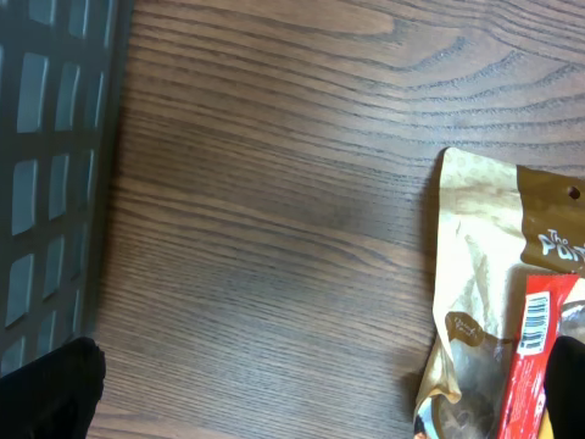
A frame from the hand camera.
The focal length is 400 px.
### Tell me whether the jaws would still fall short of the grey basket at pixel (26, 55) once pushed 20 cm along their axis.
no

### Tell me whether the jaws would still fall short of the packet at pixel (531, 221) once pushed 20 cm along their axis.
no

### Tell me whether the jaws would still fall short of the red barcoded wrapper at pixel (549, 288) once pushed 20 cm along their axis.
no

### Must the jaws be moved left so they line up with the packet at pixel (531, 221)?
no

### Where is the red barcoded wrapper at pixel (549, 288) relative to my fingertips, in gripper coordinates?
right 11.8 cm, down 4.6 cm, forward 9.3 cm

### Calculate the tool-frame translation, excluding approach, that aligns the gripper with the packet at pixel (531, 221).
right 11.6 cm, down 2.1 cm

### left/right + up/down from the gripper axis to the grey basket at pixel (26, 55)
left 10.3 cm, up 6.4 cm

